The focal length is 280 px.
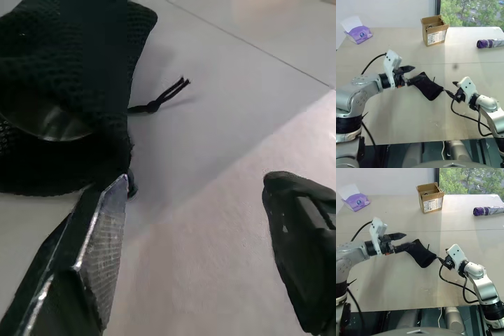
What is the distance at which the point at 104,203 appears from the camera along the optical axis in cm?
7.5

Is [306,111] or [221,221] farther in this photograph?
[306,111]

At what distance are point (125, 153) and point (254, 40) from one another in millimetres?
195

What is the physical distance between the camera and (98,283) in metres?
0.066

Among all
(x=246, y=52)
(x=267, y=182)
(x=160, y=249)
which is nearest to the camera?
(x=267, y=182)

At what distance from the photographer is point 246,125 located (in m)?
0.182

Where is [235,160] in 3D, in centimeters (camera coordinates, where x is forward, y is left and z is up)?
(16.5, -4.0, 0.4)

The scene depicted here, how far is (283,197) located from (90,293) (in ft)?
0.188

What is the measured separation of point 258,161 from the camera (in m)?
0.166

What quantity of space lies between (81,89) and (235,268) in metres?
0.101

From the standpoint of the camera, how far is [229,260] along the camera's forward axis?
12.6 cm

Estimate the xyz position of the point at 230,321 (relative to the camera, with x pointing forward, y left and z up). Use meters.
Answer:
(0.111, -0.025, -0.062)

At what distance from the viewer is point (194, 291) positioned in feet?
0.387

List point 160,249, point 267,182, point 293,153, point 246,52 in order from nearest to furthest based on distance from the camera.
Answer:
point 267,182 < point 160,249 < point 293,153 < point 246,52

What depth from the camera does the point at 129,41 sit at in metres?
0.172

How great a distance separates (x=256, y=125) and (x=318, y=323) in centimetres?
13.8

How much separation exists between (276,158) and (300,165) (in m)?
0.015

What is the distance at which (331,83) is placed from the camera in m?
0.221

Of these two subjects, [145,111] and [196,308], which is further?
[145,111]

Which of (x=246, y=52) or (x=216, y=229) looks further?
(x=246, y=52)

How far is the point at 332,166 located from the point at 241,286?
0.098 m

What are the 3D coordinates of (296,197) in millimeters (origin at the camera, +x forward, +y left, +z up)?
(74, -35, -8)

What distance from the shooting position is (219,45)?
0.758ft
